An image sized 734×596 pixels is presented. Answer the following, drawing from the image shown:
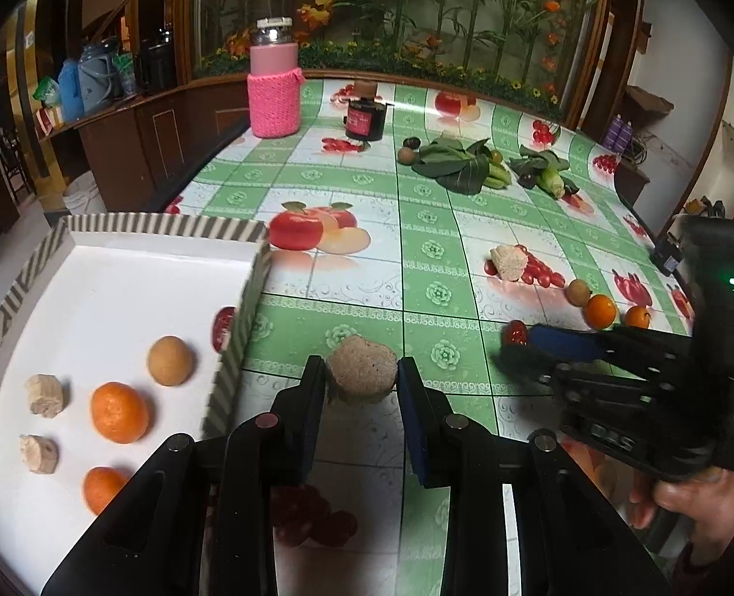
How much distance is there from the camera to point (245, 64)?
2.869 feet

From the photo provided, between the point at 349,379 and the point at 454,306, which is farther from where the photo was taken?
the point at 454,306

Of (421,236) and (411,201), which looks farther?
(411,201)

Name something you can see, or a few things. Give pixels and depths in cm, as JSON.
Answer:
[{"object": "round beige chunk", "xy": [362, 377], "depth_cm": 11.0}, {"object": "brown round fruit", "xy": [170, 360], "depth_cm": 12.9}, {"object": "dark jar", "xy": [366, 116], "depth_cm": 36.7}, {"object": "striped tray", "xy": [170, 224], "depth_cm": 18.2}, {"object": "pink-sleeved flask", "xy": [273, 84], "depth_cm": 31.2}]

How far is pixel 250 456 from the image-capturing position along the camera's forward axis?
0.062 meters

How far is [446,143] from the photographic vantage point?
353 mm

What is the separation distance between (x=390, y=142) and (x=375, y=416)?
0.392 metres

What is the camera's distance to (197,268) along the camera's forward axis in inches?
7.74

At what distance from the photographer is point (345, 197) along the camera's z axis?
11.44 inches

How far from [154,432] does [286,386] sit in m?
0.084

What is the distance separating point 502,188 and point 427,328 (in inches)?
10.80

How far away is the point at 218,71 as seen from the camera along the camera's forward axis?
0.876 m

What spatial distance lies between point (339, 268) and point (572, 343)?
179 mm

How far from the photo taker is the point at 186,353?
0.139 m

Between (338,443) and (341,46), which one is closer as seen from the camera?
(338,443)

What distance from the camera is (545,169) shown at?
37.1 centimetres

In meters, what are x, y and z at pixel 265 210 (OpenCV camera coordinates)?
(-0.097, -0.084, 0.266)

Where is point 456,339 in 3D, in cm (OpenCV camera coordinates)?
(6.2, 2.9, 19.8)
